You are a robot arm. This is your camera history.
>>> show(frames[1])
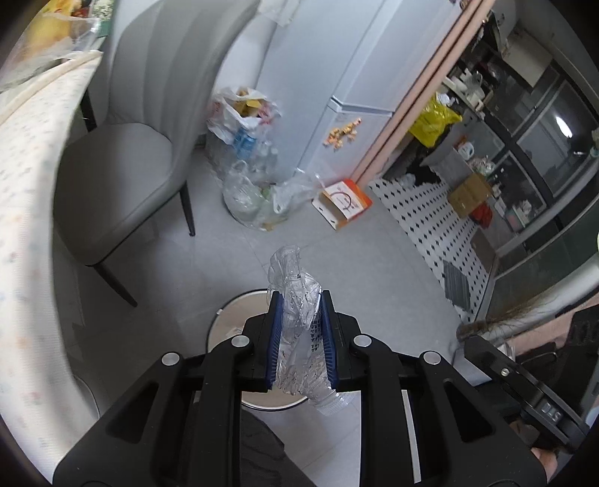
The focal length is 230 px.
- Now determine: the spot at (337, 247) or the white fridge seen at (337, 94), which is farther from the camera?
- The spot at (337, 247)
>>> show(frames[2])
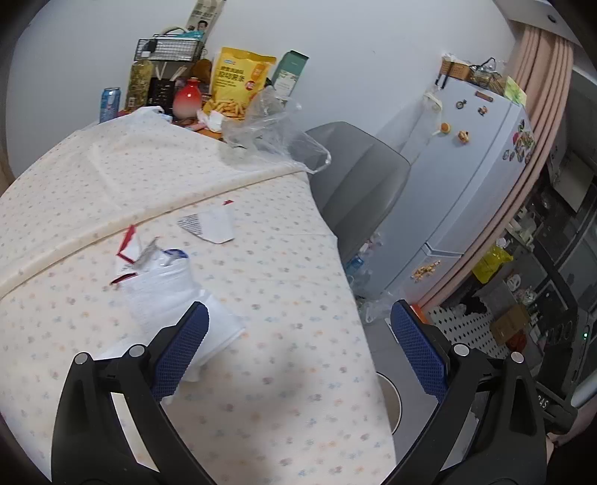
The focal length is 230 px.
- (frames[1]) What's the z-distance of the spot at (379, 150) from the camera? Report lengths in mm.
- Approximately 1122 mm
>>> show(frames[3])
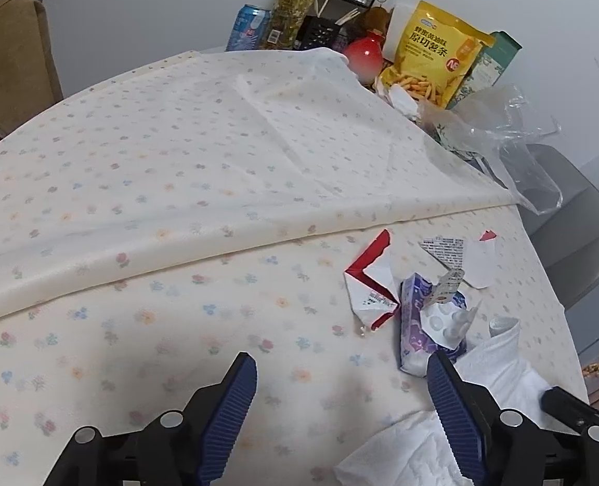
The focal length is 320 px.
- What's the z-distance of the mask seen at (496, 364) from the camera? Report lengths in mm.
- Approximately 167 mm
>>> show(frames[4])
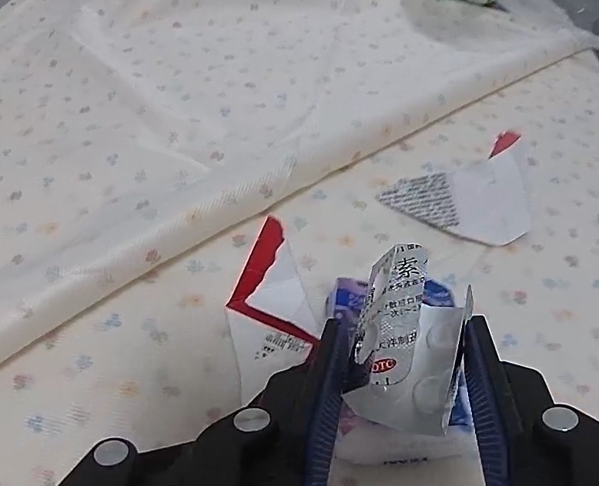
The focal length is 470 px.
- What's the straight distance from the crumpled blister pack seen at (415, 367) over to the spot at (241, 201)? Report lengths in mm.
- Approximately 141 mm
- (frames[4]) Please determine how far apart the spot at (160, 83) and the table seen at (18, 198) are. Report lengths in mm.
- Approximately 133 mm
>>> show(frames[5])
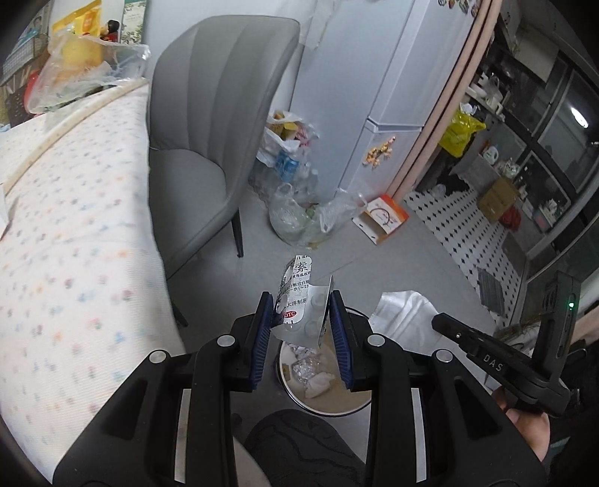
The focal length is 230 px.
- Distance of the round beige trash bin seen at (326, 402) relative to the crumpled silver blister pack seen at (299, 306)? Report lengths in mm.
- Approximately 494 mm
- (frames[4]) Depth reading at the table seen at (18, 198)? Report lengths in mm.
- Approximately 235 mm
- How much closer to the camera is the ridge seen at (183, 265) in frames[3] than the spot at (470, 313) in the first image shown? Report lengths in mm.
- 1075 mm
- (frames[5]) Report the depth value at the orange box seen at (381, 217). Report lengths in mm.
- Approximately 1155 mm
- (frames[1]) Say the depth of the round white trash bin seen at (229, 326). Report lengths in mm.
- Approximately 419 mm
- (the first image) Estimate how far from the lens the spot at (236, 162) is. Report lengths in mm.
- Approximately 824 mm
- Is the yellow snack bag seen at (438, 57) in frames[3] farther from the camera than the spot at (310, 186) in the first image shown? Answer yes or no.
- No
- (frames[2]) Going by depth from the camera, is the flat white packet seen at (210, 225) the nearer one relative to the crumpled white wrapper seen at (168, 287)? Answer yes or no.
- No
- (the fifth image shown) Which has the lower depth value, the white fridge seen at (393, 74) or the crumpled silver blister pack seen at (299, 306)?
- The crumpled silver blister pack
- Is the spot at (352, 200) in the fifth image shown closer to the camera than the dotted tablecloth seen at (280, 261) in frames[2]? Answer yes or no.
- No
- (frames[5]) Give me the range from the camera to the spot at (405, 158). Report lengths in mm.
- Approximately 1114 mm
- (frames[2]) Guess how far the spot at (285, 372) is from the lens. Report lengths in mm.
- Approximately 205 mm
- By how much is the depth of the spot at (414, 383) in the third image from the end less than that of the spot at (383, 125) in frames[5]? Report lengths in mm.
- 585 mm
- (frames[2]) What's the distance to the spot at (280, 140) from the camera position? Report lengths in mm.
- Approximately 598 mm
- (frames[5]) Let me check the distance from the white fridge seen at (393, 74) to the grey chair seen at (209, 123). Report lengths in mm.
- Approximately 623 mm
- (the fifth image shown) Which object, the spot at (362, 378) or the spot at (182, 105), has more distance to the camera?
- The spot at (182, 105)
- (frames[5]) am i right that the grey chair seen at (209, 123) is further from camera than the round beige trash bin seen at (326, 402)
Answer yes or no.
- Yes
